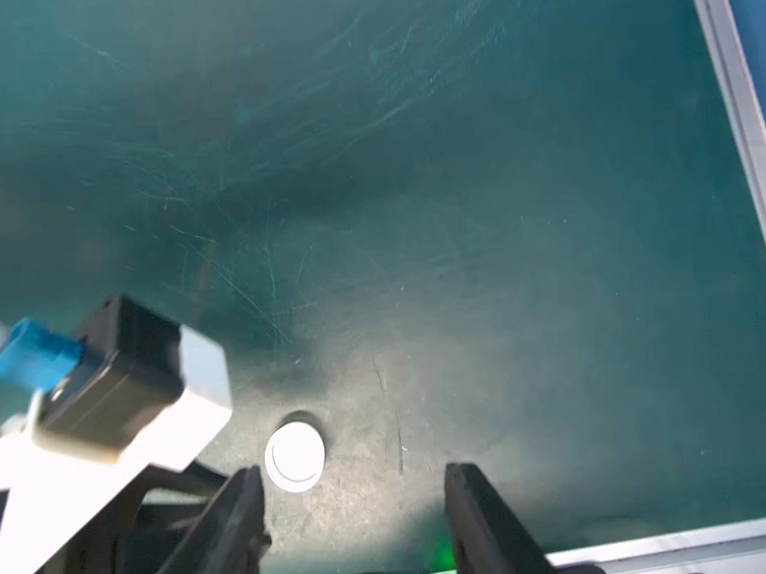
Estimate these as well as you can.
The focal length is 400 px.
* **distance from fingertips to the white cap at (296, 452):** 21.6 centimeters.
